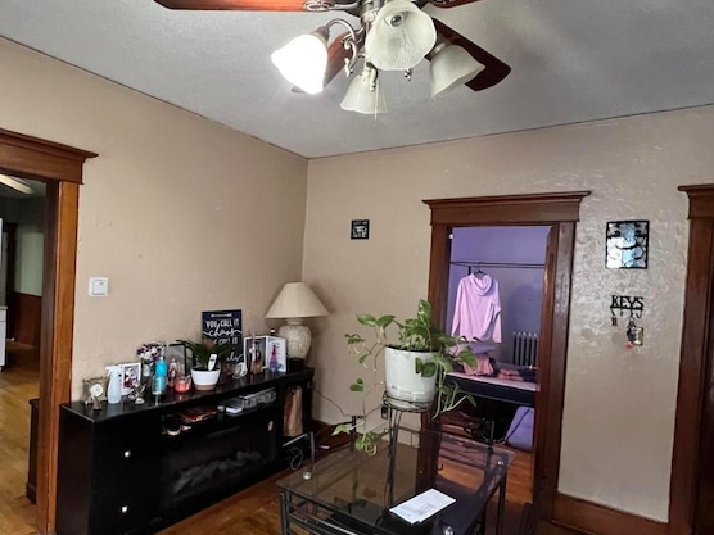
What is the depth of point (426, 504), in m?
1.682
